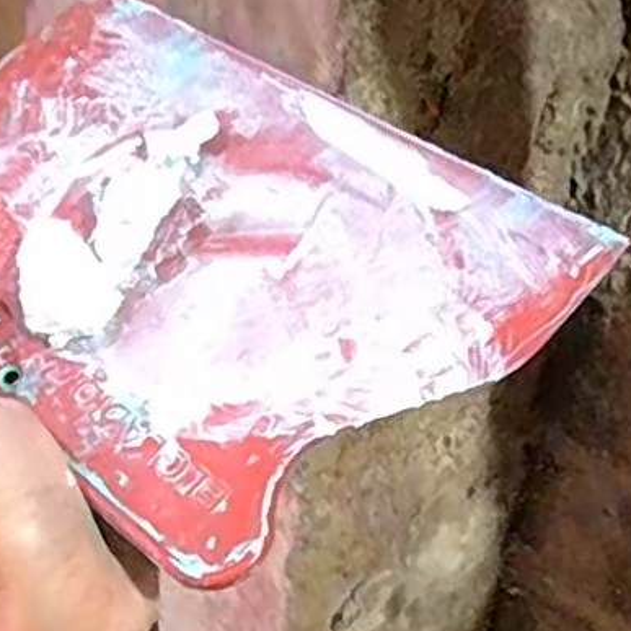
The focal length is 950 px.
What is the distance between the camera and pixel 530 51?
15.38 inches

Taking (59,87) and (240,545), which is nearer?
(240,545)

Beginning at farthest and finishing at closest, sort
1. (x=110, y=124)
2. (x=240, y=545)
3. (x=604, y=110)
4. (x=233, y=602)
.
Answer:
(x=233, y=602) → (x=604, y=110) → (x=110, y=124) → (x=240, y=545)

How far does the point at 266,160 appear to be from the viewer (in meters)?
0.292

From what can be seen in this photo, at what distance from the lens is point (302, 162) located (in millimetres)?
290

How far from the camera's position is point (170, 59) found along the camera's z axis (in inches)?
12.77

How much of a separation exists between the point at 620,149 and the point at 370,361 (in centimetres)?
26.2

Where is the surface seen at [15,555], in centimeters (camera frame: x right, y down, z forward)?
(-7.0, 5.6, 21.2)

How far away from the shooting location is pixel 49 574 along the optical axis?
8.44 inches

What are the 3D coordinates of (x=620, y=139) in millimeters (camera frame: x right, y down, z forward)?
(140, -80, 457)

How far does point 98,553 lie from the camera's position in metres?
0.228

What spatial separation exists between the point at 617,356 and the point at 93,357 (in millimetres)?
326

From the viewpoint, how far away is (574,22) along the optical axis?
412mm

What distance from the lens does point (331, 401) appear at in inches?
9.46

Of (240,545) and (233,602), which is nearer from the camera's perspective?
(240,545)

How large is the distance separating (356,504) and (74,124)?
0.238 m

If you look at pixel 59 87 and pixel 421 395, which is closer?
pixel 421 395

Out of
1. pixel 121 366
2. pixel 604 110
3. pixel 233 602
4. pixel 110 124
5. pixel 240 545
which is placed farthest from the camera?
pixel 233 602

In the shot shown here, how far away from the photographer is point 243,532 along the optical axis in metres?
0.222

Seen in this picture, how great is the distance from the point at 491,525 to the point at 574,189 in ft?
0.706

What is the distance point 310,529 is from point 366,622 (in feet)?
0.366

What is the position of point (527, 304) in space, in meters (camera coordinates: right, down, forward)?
(0.054, -0.003, 0.250)

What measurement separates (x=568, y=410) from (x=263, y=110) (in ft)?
0.988
